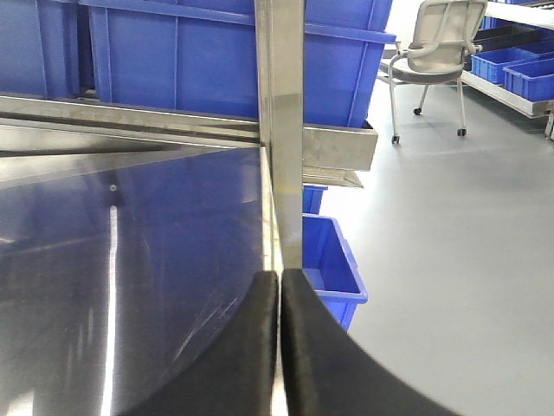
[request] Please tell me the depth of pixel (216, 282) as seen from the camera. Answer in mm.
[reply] It's 355 mm away.
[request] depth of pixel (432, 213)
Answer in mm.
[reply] Somewhere near 1953 mm.
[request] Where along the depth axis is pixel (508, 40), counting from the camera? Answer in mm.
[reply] About 3450 mm from the camera.
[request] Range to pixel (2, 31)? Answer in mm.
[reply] Approximately 630 mm.
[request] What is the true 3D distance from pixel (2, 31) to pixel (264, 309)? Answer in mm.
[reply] I get 719 mm.
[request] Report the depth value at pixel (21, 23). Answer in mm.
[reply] 626 mm from the camera.
